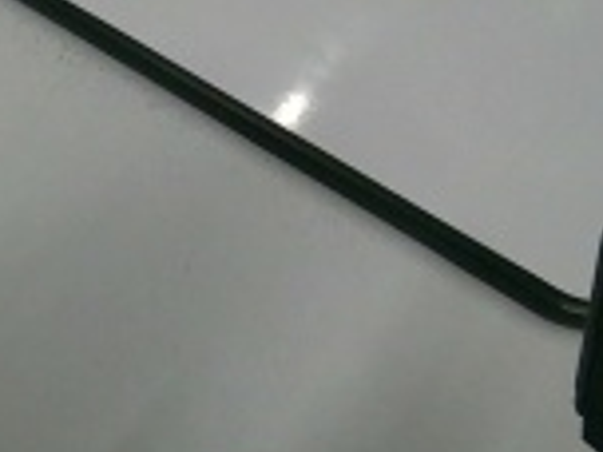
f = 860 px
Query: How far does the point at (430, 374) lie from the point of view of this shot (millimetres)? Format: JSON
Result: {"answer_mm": 153}
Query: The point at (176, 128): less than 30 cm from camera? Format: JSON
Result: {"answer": true}
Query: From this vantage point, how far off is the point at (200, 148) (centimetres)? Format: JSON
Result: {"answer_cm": 17.2}
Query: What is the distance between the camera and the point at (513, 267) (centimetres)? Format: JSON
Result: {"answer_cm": 16.3}
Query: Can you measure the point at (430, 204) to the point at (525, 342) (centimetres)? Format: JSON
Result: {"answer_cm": 3.0}
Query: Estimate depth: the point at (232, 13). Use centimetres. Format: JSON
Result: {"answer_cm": 18.8}
